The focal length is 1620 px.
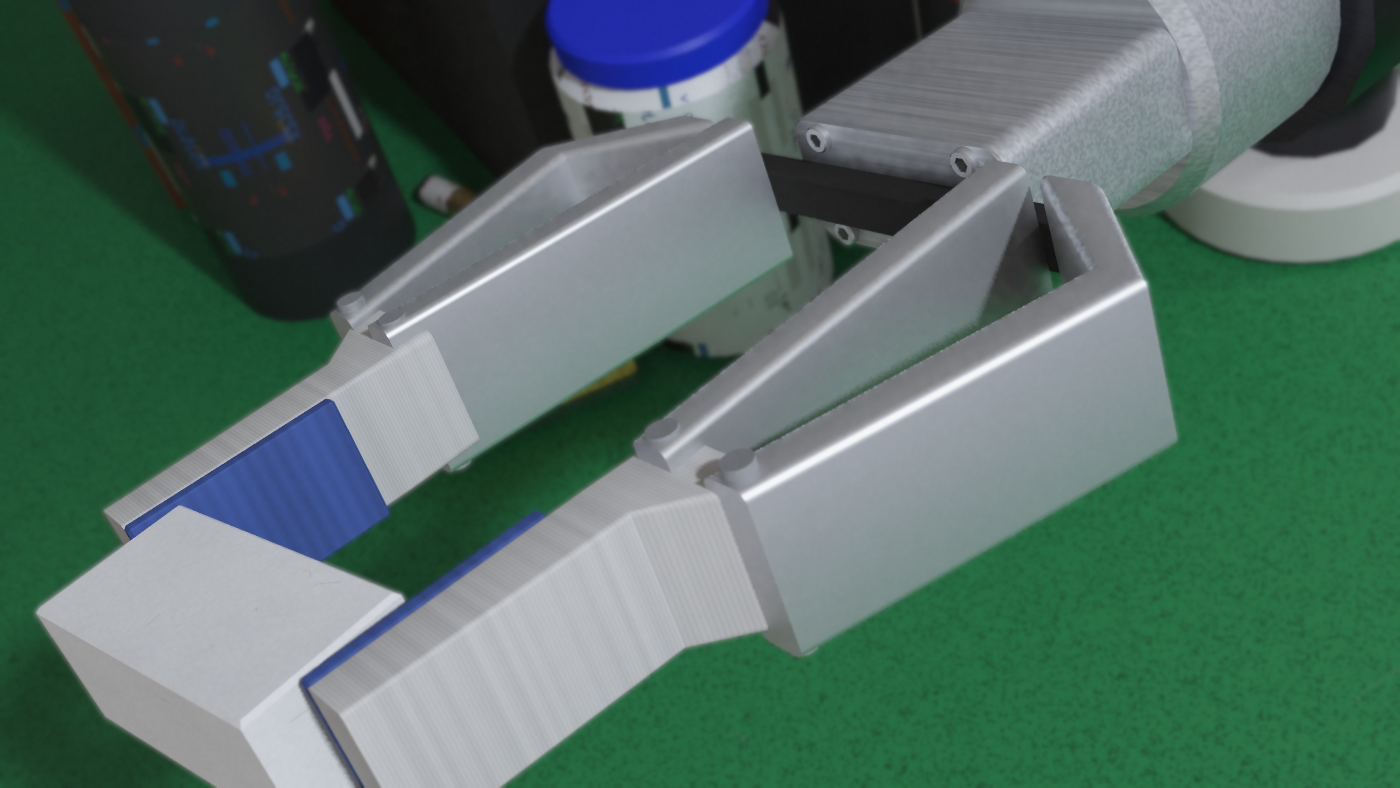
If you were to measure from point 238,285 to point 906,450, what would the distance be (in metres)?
0.58

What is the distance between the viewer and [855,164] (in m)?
0.27

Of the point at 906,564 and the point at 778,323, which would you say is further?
the point at 778,323

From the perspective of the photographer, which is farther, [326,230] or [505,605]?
[326,230]

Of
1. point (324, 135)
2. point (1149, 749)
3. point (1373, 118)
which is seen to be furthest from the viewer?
point (324, 135)

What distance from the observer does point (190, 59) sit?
0.62 m

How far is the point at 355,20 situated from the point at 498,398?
649mm

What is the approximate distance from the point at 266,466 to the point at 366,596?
5.2 cm

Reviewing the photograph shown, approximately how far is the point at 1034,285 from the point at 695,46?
33.0 cm

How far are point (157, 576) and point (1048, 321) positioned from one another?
122mm

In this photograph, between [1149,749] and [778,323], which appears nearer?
[1149,749]

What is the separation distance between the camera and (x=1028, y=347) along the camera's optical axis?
0.642 ft

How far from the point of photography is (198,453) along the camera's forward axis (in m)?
0.24

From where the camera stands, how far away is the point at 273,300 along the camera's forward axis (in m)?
0.72

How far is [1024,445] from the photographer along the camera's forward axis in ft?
0.66

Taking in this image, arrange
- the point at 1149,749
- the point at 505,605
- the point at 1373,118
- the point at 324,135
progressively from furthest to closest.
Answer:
the point at 324,135 > the point at 1373,118 > the point at 1149,749 > the point at 505,605

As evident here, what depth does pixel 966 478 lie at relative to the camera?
0.653 feet

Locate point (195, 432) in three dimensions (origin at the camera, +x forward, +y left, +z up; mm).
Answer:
(695, 216, -16)

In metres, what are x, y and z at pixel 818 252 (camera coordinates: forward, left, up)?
(0.646, -0.047, 0.056)

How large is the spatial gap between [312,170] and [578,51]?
17.0 centimetres

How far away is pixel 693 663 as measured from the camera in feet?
1.85

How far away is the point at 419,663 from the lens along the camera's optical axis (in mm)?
182

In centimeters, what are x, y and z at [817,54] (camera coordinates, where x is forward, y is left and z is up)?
(71.3, -5.2, 14.9)
